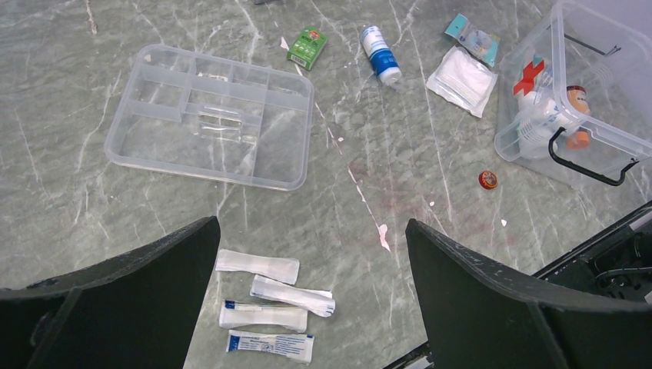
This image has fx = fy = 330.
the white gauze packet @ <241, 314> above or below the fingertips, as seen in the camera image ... below
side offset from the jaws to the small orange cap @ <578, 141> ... 13.3 inches right
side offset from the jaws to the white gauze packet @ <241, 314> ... 2.9 inches left
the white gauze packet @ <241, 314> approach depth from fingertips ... 0.9 inches
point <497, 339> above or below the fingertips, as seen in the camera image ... below
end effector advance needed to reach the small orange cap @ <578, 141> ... 9.5 inches
